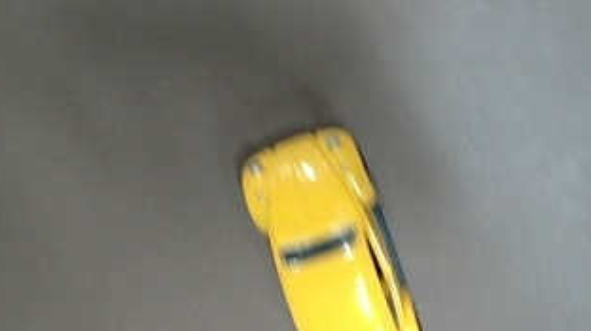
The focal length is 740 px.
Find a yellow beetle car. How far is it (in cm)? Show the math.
Pixel: (307, 188)
Edges: (282, 288), (392, 246)
Size in pixels = √((392 - 282)² + (288 - 246)²) = 118 px
True size ≈ 4.1 cm
Distance = focal length × true size / size in pixels = 740 × 4.1 / 118 = 25.7 cm
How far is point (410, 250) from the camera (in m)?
0.294
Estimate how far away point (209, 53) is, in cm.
28.6
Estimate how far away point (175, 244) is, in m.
0.296
